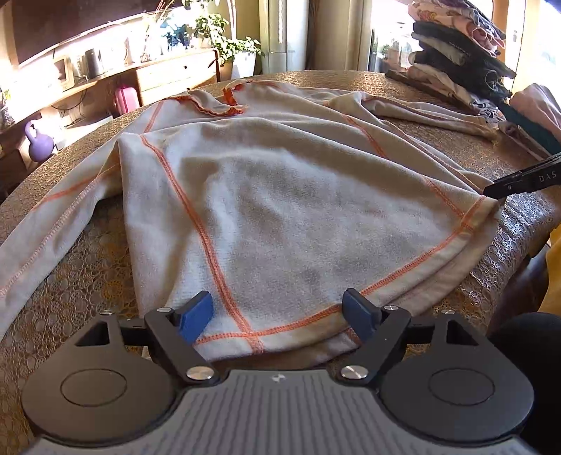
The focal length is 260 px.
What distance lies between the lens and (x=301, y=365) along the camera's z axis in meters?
0.13

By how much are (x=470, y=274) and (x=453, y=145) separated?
27.4 centimetres

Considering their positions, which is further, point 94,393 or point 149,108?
point 149,108

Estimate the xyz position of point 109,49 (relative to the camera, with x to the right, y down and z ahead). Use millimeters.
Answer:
(-1089, -1179, 1106)

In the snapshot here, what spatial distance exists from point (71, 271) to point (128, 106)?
149.4 cm

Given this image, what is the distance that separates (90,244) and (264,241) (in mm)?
157

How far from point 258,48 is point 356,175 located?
1.77 m

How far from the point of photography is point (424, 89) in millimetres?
595

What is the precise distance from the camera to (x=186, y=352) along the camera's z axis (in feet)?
0.23

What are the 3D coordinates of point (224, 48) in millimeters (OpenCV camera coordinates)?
(-338, -1149, 1312)

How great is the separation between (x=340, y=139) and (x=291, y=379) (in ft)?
0.89

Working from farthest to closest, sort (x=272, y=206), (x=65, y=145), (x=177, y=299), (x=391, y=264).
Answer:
(x=65, y=145), (x=272, y=206), (x=391, y=264), (x=177, y=299)

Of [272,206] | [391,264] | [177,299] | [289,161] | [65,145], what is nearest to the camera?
[177,299]

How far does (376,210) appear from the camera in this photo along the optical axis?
0.684 feet

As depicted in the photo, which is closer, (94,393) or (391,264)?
(94,393)

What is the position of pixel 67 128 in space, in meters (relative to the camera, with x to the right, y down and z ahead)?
(-1.411, -0.696, 1.225)

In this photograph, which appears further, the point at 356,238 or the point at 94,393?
the point at 356,238

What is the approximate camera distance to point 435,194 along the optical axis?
21.7 cm

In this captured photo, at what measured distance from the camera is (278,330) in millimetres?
135

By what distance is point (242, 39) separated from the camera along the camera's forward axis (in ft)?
4.75

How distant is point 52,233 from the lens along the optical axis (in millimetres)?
178

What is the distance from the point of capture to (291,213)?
8.00 inches

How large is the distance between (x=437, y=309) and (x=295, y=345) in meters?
0.10
